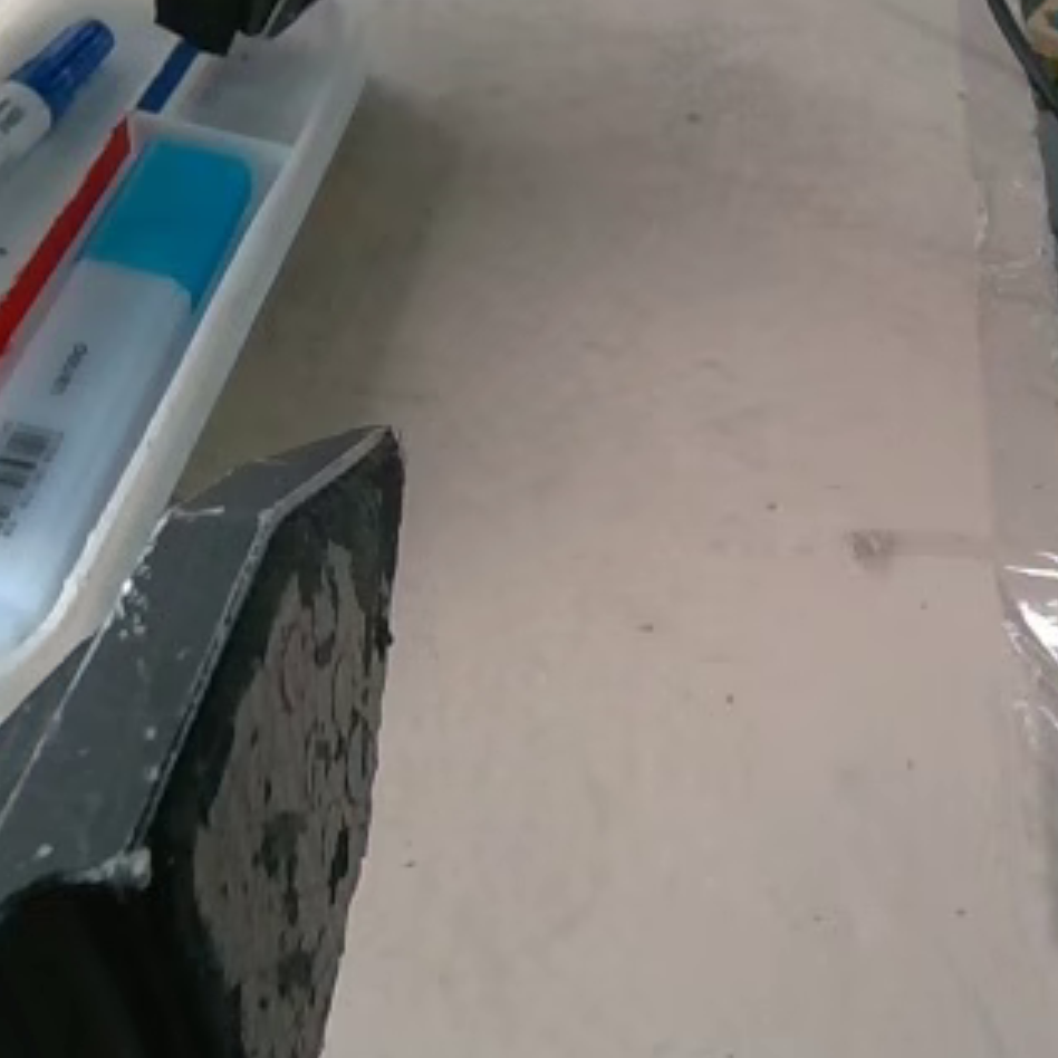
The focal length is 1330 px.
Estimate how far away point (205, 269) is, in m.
0.259
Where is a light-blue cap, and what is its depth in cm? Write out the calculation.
Pixel: (172, 219)
Edges: (118, 190), (233, 237)
Size in the image = √((233 - 118)² + (237 - 190)²) = 124 px
Actual size ≈ 2.6 cm
Distance from the camera = focal length × actual size / size in the image = 1330 × 2.6 / 124 = 27.9 cm
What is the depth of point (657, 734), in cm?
21.6
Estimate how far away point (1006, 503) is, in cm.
26.7
